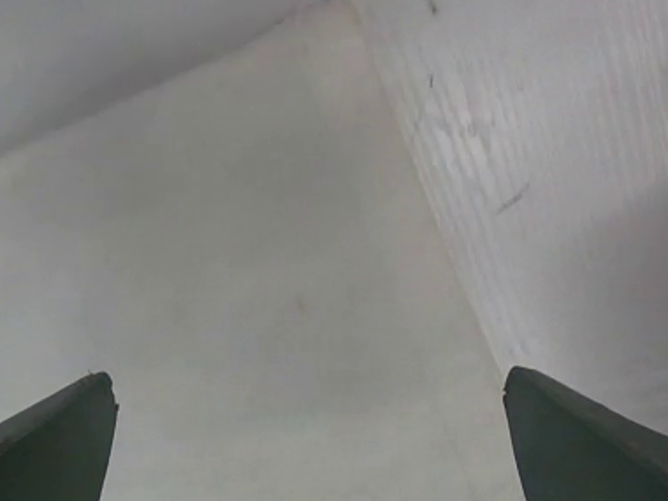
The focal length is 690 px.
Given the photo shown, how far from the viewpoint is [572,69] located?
0.712 ft

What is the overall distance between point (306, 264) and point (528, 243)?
0.074m

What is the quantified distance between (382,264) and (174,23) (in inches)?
3.97

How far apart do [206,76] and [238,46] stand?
1.4 cm

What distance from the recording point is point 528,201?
0.226 metres

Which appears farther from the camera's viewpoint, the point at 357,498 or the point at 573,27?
the point at 357,498

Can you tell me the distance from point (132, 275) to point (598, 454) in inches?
6.81

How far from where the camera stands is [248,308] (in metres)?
0.235

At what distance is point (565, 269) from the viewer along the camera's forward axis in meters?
0.231

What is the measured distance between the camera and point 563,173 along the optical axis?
0.735ft

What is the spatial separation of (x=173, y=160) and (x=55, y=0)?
0.059 metres

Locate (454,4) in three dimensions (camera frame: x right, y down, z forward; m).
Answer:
(0.036, -0.073, 0.212)

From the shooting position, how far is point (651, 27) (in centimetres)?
21.6

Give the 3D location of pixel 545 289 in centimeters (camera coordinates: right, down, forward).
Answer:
(7.1, 1.3, 23.2)

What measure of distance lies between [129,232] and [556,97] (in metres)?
0.145

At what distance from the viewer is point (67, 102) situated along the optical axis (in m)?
0.223

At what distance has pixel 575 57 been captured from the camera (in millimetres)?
216

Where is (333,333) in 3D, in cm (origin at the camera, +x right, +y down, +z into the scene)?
(0.0, 2.9, 23.7)

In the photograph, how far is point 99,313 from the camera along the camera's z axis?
0.236 meters
